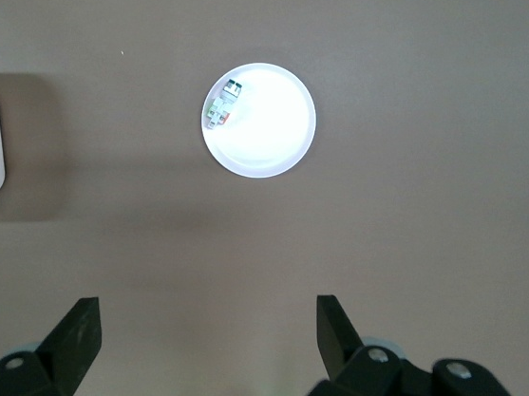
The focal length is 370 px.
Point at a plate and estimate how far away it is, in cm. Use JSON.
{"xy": [267, 132], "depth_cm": 61.3}
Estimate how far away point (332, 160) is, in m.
0.62
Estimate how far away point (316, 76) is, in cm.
59.8
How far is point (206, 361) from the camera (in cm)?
68.1
